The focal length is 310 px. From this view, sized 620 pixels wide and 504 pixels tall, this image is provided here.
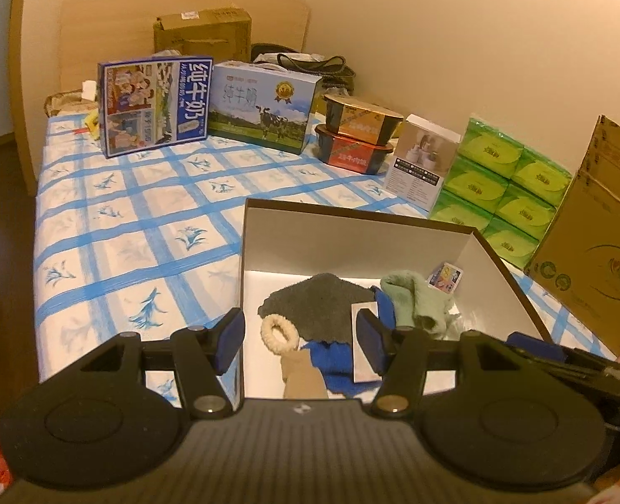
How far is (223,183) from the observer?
594 millimetres

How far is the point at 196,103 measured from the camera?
672 mm

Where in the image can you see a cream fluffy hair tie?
(278,332)

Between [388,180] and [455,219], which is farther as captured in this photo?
[388,180]

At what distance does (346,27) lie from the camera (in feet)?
4.280

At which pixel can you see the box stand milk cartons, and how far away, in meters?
(156, 104), 0.598 meters

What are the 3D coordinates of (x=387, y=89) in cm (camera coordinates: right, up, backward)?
(37.0, 75.5, -128.5)

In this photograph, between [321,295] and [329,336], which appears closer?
[329,336]

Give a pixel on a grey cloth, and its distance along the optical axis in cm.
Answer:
(322, 303), 36.4 cm

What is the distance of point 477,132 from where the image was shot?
0.534 metres

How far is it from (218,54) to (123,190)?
883 millimetres

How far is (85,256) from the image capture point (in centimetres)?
36.3

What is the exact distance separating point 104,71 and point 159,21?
74.8cm

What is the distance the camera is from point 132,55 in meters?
0.993

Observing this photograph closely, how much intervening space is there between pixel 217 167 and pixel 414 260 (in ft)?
1.495

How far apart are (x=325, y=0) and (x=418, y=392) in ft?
6.242

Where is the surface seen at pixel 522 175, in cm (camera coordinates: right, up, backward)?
(44.1, 15.3, -52.1)

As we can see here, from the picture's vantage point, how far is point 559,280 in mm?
521

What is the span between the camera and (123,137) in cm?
58.5

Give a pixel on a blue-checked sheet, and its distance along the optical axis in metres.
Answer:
[142,207], 0.478 metres

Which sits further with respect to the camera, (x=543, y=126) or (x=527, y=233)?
(x=543, y=126)
